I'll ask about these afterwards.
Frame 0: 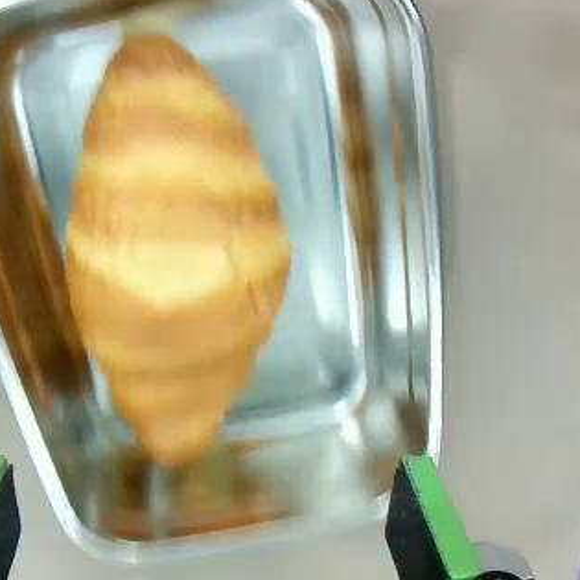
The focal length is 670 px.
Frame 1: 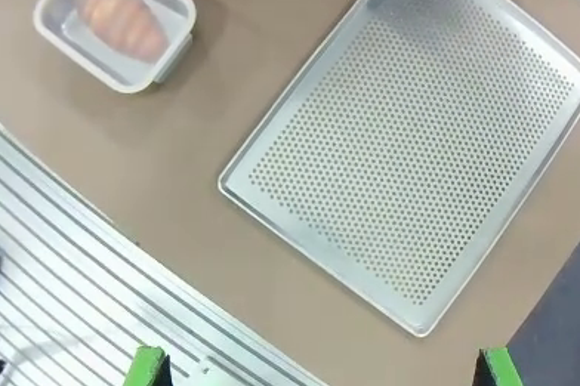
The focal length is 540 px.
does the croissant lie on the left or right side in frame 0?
Left.
